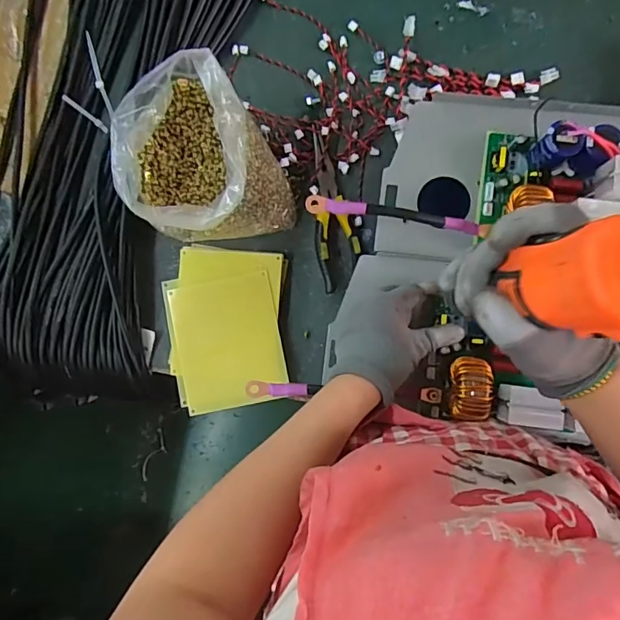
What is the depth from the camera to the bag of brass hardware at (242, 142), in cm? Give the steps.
Edges: (177, 51), (280, 231)
Physical span across the line of sight ≈ 22.8 cm
Span in the image = sqrt((280 - 177)^2 + (231 - 51)^2) = 207 px
Focal length ≈ 500 px
Distance = focal length * physical span / span in the image = 500 * 22.8 / 207 = 55.1 cm
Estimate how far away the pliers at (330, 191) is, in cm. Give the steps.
Edges: (314, 130), (329, 293)
Physical span across the line of sight ≈ 19.7 cm
Span in the image = sqrt((329 - 314)^2 + (293 - 130)^2) = 164 px
Distance = focal length * physical span / span in the image = 500 * 19.7 / 164 = 60.1 cm
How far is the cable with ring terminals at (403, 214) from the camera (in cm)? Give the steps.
Edges: (305, 204), (488, 227)
Physical span across the line of sight ≈ 18.2 cm
Span in the image = sqrt((488 - 305)^2 + (227 - 204)^2) = 184 px
Distance = focal length * physical span / span in the image = 500 * 18.2 / 184 = 49.5 cm
